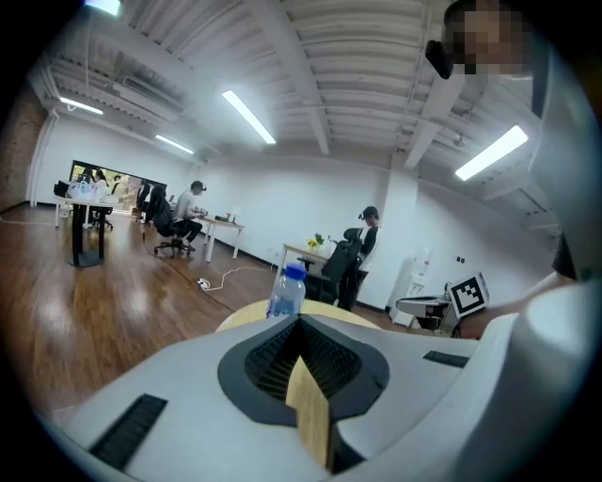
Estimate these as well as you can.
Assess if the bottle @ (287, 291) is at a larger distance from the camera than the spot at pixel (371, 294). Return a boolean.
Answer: False
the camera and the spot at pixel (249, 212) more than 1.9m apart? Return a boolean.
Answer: True
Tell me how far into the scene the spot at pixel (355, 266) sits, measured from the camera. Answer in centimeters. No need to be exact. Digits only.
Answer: 150
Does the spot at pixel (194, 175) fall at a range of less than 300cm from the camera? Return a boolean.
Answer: False
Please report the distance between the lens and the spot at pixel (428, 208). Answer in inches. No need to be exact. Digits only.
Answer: 81
